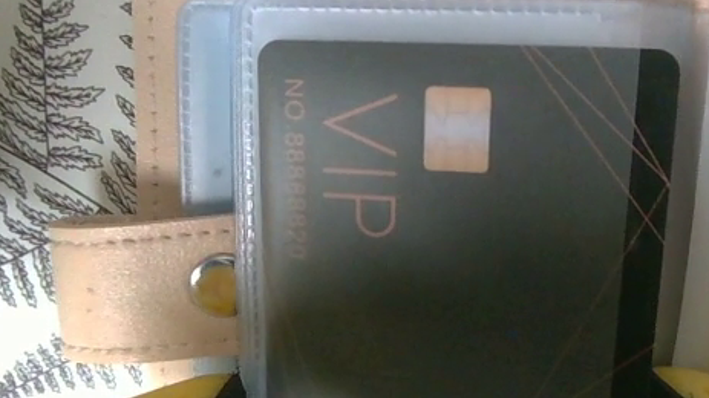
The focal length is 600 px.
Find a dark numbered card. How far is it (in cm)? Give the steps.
Position in the image: (464, 198)
Opposite edges: (270, 290), (657, 290)
Apparent size = 657 − 270 = 387 px
Real size ≈ 5.3 cm
Depth = focal length × real size ÷ apparent size = 600 × 5.3 ÷ 387 = 8.2 cm
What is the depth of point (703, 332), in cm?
8.8
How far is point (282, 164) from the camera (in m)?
0.081
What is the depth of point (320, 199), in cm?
8.1
